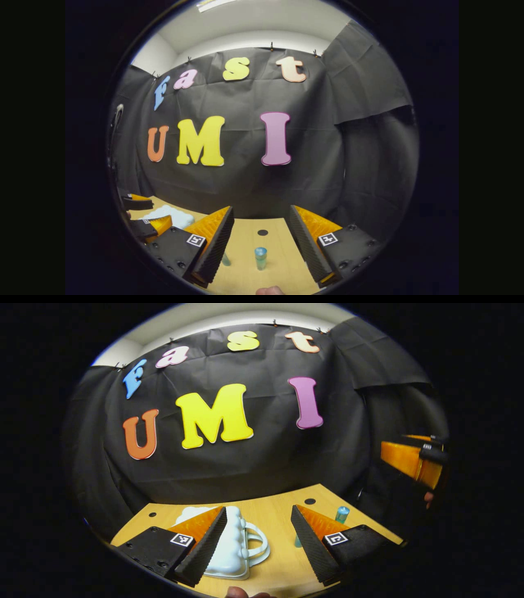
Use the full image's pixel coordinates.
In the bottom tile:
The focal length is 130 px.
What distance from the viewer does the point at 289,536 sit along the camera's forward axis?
340 mm

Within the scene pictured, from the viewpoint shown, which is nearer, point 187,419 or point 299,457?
point 187,419

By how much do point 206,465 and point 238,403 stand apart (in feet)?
1.21

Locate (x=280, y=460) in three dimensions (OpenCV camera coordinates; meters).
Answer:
(0.093, 0.045, 0.623)

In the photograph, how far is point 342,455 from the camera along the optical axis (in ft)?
2.04

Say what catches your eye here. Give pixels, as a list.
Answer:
- wooden worktop (282, 564)
- closed pale-blue bumpy plastic suitcase (231, 544)

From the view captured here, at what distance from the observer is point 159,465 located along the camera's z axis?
534mm

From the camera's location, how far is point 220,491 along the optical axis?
60.8 centimetres

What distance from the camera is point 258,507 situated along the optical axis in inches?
21.61

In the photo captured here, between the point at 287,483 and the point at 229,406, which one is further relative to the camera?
the point at 287,483

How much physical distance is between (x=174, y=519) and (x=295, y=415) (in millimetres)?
831

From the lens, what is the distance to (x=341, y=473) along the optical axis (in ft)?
2.11

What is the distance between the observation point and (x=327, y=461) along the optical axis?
663 millimetres

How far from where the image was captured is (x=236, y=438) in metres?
0.57

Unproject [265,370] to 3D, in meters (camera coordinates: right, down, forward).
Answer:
(0.019, -0.484, 0.551)

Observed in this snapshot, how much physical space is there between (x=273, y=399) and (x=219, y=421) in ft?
0.91

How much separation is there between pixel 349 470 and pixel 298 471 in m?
0.33
